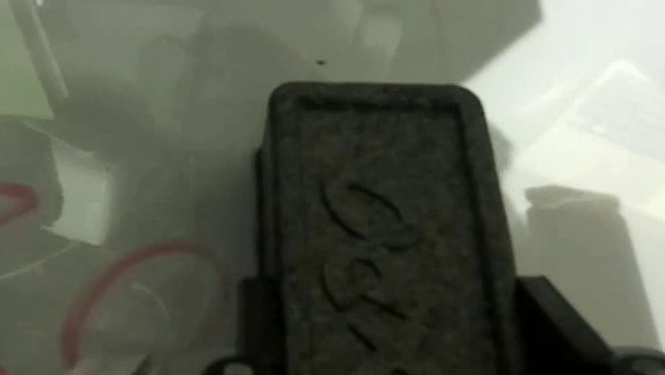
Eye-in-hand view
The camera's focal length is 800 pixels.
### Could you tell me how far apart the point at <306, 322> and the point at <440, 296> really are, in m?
I get 0.027 meters.

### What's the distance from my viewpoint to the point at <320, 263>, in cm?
That's 15.5 centimeters.

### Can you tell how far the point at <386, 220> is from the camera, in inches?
About 6.5 inches from the camera.

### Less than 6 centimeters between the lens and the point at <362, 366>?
Nope

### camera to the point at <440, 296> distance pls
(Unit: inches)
About 6.1 inches.

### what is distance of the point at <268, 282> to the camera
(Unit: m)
I'd say 0.156 meters.

